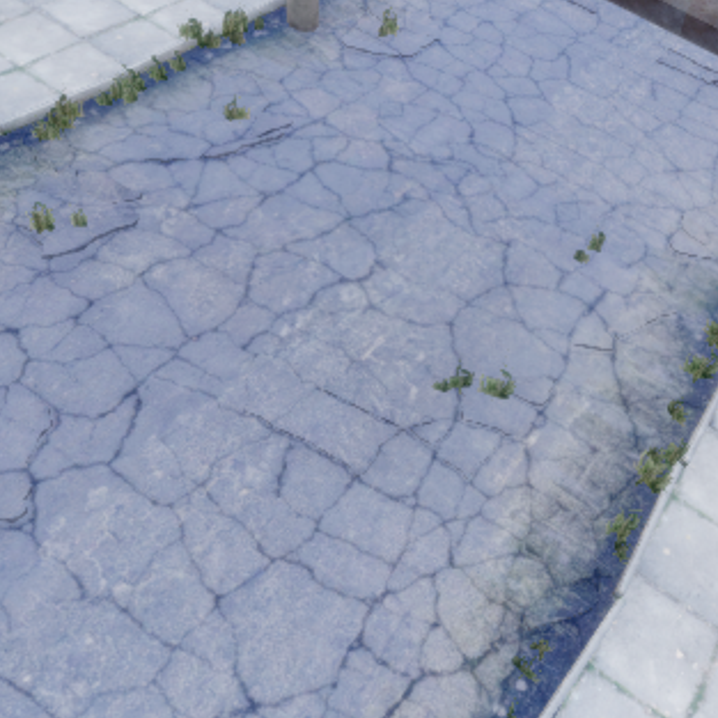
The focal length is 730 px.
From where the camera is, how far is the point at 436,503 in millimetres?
7307

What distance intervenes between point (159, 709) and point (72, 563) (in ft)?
4.81

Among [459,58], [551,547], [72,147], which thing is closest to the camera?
[551,547]

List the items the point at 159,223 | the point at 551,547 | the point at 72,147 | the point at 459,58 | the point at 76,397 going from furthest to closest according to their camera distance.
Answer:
the point at 459,58, the point at 72,147, the point at 159,223, the point at 76,397, the point at 551,547

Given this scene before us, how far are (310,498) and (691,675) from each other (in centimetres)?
386

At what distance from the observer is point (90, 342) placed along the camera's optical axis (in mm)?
8236

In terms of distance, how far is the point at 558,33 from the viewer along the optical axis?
12367 mm

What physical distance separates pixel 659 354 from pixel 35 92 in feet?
28.8

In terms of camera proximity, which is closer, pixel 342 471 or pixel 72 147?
pixel 342 471

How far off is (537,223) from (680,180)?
8.80ft

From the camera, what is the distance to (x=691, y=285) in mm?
9083

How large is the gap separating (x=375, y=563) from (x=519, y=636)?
146 cm

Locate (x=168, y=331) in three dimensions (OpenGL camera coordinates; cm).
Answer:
(-193, 33, -835)

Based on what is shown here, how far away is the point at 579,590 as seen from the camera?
6.83 metres

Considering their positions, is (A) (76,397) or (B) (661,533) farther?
(A) (76,397)

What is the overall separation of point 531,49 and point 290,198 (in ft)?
18.2

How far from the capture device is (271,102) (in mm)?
10665

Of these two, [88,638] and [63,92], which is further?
[63,92]

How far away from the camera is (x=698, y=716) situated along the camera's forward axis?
6232mm

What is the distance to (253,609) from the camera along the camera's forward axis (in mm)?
6751

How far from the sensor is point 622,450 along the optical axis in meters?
7.67

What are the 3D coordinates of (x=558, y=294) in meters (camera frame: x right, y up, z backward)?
(2.52, 0.81, -8.88)

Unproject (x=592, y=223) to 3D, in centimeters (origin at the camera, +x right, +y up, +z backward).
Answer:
(325, 188, -964)
